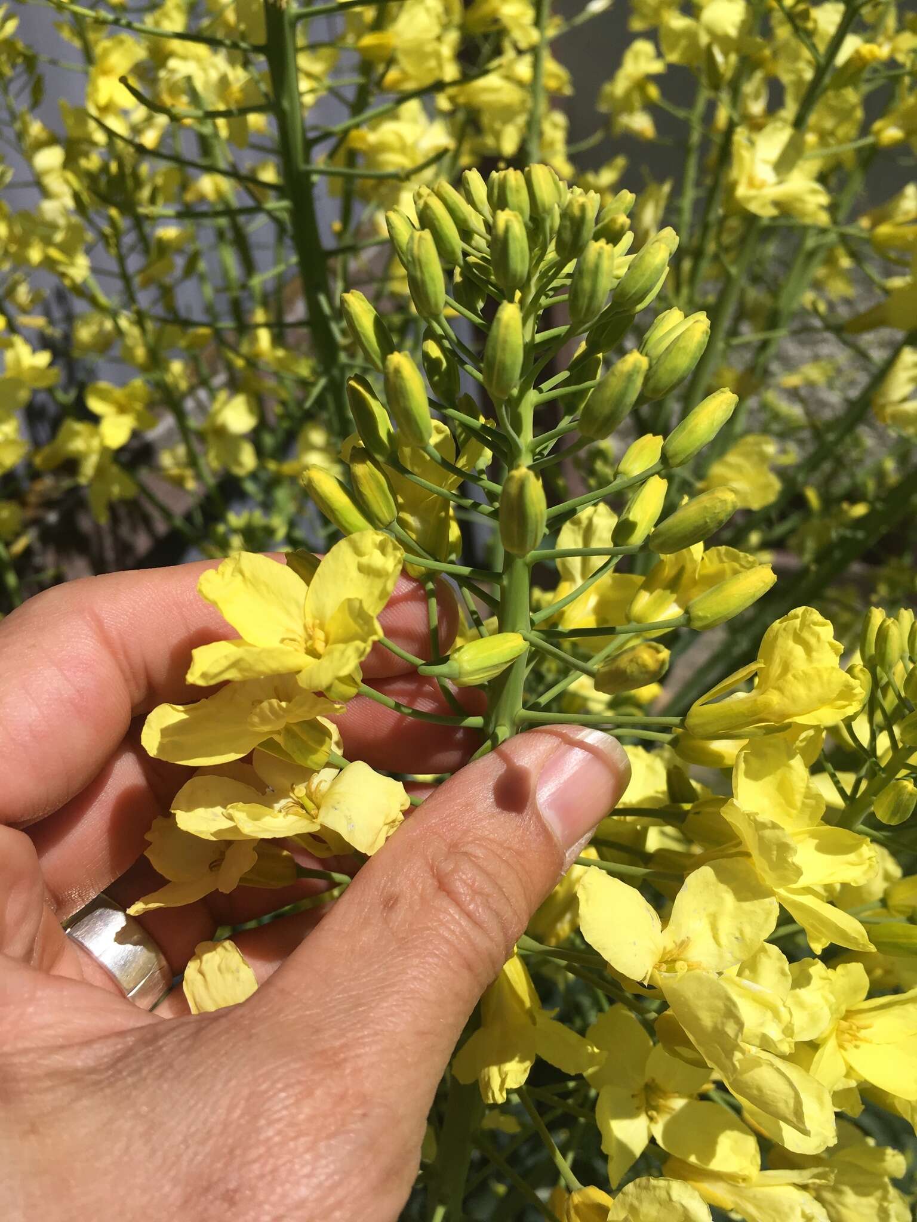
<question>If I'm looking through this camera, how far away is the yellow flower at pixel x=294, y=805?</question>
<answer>13.1 centimetres</answer>
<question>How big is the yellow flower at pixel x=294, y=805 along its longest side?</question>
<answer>2.6 centimetres</answer>
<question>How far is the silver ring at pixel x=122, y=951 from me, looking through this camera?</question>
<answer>17.2 centimetres</answer>
